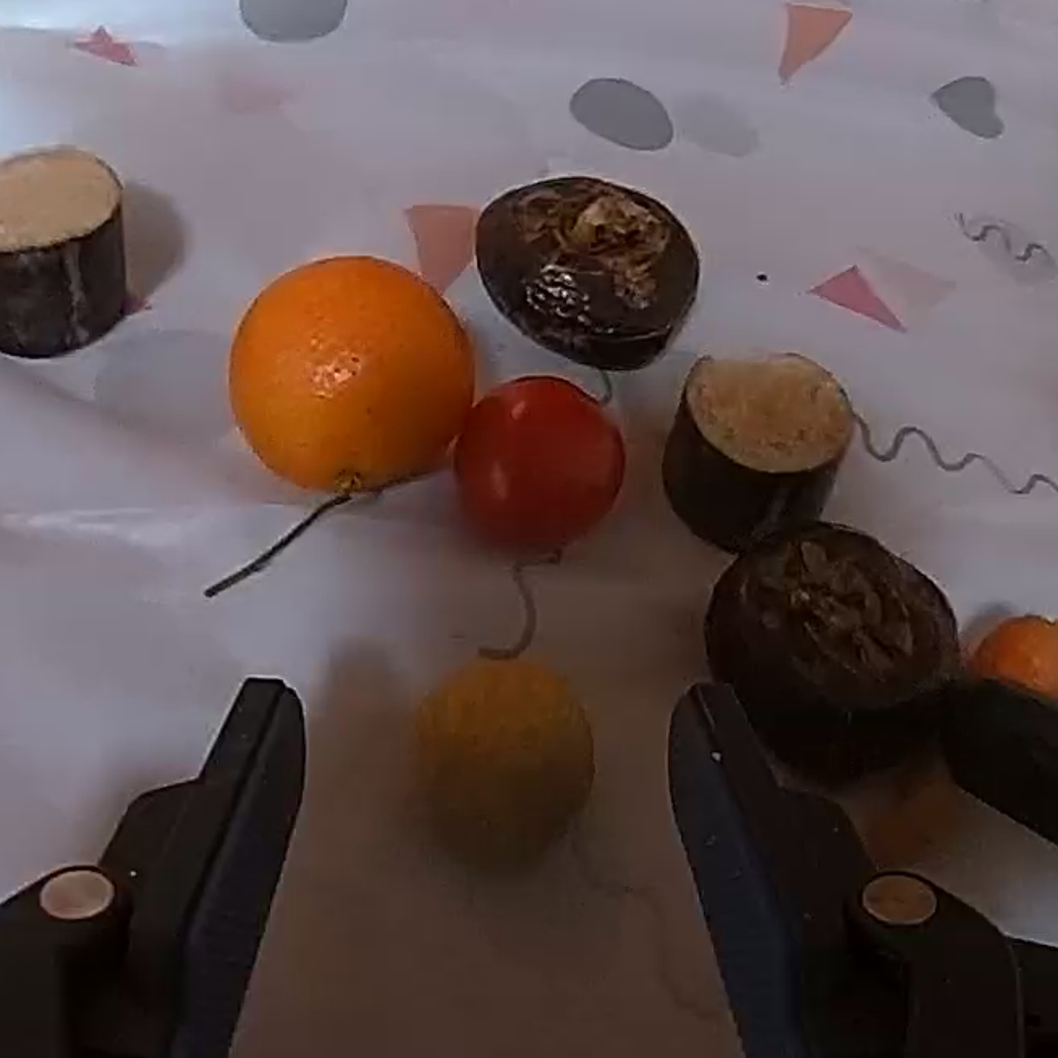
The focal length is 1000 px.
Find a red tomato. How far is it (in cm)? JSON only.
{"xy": [539, 457], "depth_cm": 16.1}
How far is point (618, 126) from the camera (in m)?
0.268
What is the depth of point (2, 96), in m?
0.220
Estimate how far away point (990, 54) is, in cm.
30.8
